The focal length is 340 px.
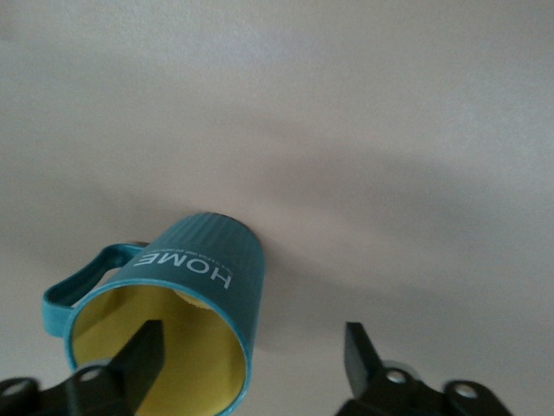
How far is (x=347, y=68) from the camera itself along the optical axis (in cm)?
19.2

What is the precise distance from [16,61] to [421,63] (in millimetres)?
240

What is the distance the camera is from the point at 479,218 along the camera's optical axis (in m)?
0.214

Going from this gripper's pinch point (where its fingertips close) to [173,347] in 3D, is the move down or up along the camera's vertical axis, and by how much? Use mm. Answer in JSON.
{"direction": "down", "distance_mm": 24}

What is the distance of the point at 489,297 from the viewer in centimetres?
23.0

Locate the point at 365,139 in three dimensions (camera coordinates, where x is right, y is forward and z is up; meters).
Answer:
(0.053, 0.203, 0.042)

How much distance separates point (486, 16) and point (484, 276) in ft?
0.522

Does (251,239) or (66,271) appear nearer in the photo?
(251,239)

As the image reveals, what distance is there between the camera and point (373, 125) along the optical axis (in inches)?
7.90

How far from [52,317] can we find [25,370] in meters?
0.181

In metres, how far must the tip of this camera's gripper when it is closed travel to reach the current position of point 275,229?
0.077

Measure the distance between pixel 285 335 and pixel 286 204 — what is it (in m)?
0.102

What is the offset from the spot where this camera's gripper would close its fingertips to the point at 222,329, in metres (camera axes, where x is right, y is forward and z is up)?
(-0.026, 0.054, -0.019)

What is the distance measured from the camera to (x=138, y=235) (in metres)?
0.233

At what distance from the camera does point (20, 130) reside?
0.215 meters

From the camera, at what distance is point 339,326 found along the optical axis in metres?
0.244

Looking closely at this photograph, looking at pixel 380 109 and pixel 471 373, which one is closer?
pixel 380 109

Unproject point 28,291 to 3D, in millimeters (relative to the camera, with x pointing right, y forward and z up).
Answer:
(-191, 253, -63)

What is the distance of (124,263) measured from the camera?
22.0cm

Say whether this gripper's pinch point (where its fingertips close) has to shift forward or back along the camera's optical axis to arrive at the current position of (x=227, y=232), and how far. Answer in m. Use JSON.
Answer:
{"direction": "forward", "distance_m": 0.036}

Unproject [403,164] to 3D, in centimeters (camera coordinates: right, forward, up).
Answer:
(7.7, 20.7, 2.8)

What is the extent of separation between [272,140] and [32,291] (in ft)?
0.709

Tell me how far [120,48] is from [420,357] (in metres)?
0.290

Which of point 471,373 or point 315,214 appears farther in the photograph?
point 471,373

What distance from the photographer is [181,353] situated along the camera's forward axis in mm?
199
